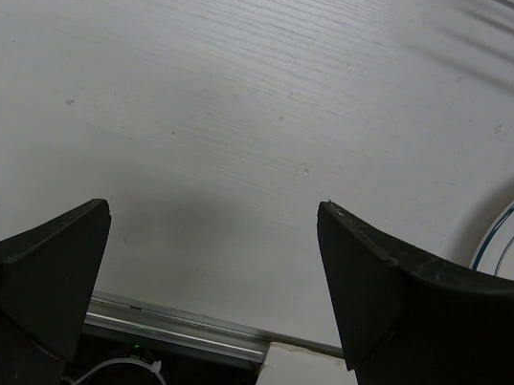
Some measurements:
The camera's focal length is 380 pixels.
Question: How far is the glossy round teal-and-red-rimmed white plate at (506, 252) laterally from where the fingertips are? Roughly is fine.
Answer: right by 0.23 m

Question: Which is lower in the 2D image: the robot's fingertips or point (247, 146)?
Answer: the robot's fingertips

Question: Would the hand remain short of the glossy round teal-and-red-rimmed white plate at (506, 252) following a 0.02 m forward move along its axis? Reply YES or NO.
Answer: YES

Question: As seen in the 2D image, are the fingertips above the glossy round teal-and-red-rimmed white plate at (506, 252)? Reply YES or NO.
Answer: YES

